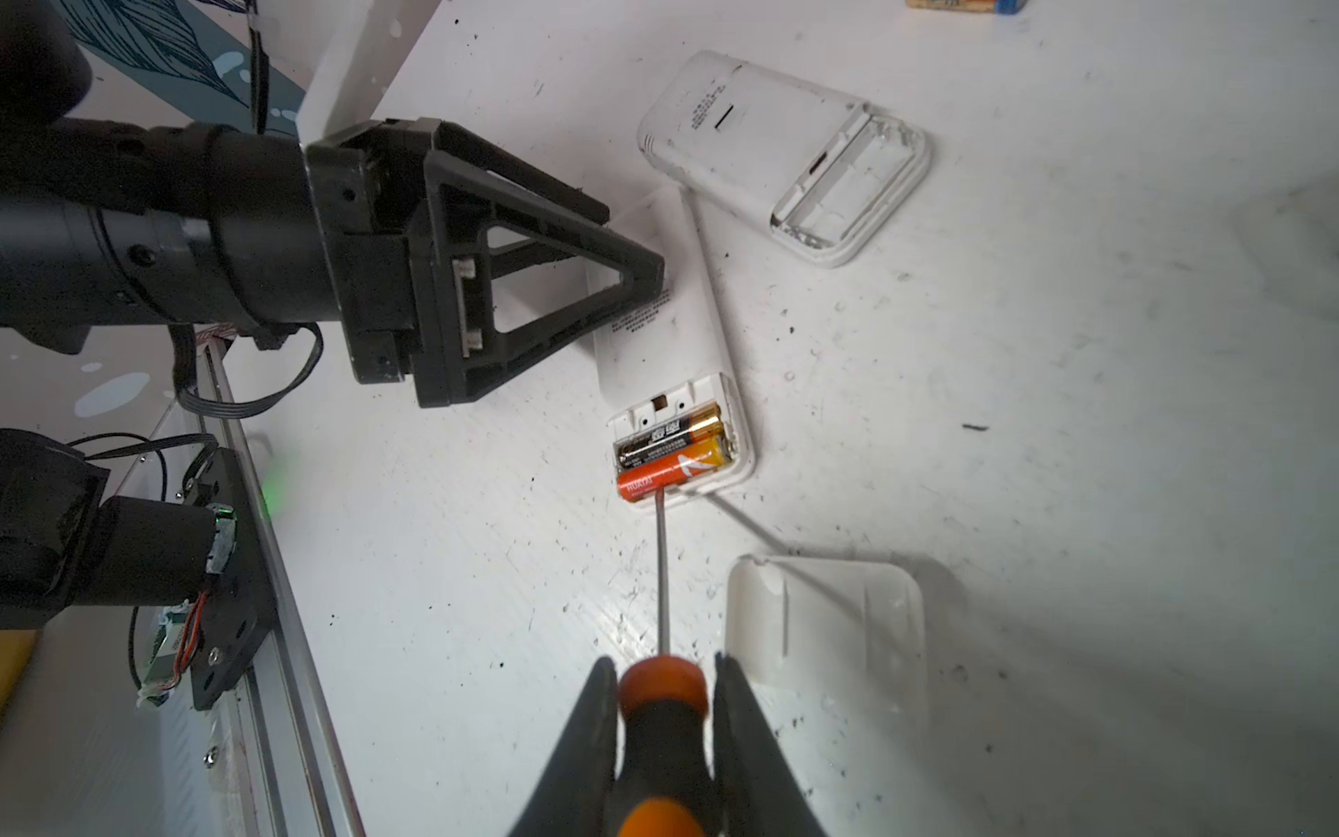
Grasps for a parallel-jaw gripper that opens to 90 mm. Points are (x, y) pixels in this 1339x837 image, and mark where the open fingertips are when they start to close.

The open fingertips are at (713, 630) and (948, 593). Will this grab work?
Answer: Yes

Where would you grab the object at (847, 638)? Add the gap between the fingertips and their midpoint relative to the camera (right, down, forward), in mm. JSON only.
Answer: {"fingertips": [[713, 603], [956, 622]], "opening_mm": 69, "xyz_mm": [45, 55, 138]}

